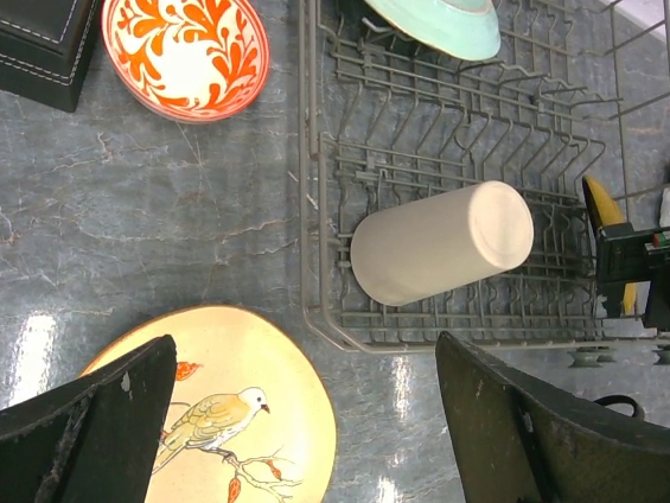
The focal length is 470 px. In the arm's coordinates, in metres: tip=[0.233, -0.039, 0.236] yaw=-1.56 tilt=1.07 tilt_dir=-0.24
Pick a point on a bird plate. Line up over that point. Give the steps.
Bird plate: at (247, 450)
Going straight down, the gripper lands at: (193, 348)
Error right in the image ≈ 0.044 m
Error up in the image ≈ -0.078 m
Image right, in the arm's axes = (cos(yaw), sin(yaw)) = (cos(-1.56), sin(-1.56)) = (0.011, -1.000)
Image up, in the arm's axes = (-sin(yaw), cos(yaw)) = (1.000, 0.011)
Move = error right × image right + error up × image up = 0.044 × (0.011, -1.000) + (-0.078) × (1.000, 0.011) = (-0.078, -0.045) m
Target = tip + move = (0.233, -0.039) + (-0.078, -0.045) = (0.155, -0.084) m
Distance to move = √((-0.078)² + (-0.045)²) = 0.090 m
Lined up before the move (within 0.02 m)? 0.090 ≥ 0.02, so no
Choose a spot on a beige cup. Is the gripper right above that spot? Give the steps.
Beige cup: at (418, 249)
Going straight down, the gripper lands at: (193, 348)
Error right in the image ≈ 0.143 m
Error up in the image ≈ 0.068 m
Image right, in the arm's axes = (cos(yaw), sin(yaw)) = (cos(-1.56), sin(-1.56)) = (0.011, -1.000)
Image up, in the arm's axes = (-sin(yaw), cos(yaw)) = (1.000, 0.011)
Move = error right × image right + error up × image up = 0.143 × (0.011, -1.000) + 0.068 × (1.000, 0.011) = (0.070, -0.142) m
Target = tip + move = (0.233, -0.039) + (0.070, -0.142) = (0.303, -0.181) m
Distance to move = √(0.070² + (-0.142)²) = 0.158 m
Lined up (within 0.02 m)? 0.158 ≥ 0.02, so no
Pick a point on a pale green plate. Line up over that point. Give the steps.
Pale green plate: at (460, 29)
Going straight down, the gripper lands at: (193, 348)
Error right in the image ≈ 0.205 m
Error up in the image ≈ 0.269 m
Image right, in the arm's axes = (cos(yaw), sin(yaw)) = (cos(-1.56), sin(-1.56)) = (0.011, -1.000)
Image up, in the arm's axes = (-sin(yaw), cos(yaw)) = (1.000, 0.011)
Move = error right × image right + error up × image up = 0.205 × (0.011, -1.000) + 0.269 × (1.000, 0.011) = (0.271, -0.202) m
Target = tip + move = (0.233, -0.039) + (0.271, -0.202) = (0.504, -0.241) m
Distance to move = √(0.271² + (-0.202)²) = 0.338 m
Lined up before the move (within 0.02 m)? 0.338 ≥ 0.02, so no
